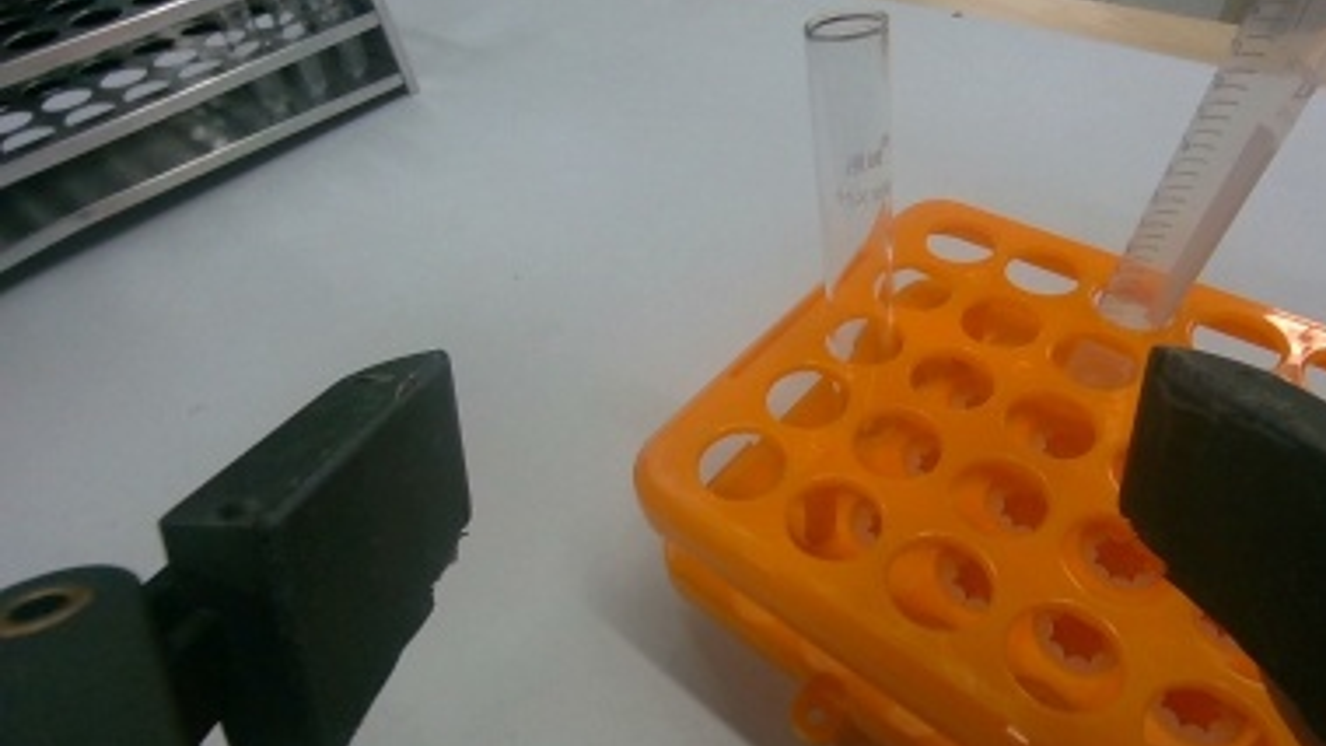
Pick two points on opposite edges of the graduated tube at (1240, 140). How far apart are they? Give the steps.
Physical size ≈ 1.6 cm
Edge pixels: (1198, 112), (1271, 160)
Apparent size = √((1271 − 1198)² + (160 − 112)²) = 87 px
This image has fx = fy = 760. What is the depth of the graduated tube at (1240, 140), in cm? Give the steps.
Depth = focal length × physical size ÷ apparent size = 760 × 1.6 ÷ 87 = 14.0 cm
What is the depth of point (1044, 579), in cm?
13.1
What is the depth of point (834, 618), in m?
0.13
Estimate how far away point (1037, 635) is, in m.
0.13
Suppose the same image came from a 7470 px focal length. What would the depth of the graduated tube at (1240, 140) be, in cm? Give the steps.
Depth = focal length × physical size ÷ apparent size = 7470 × 1.6 ÷ 87 = 137.4 cm
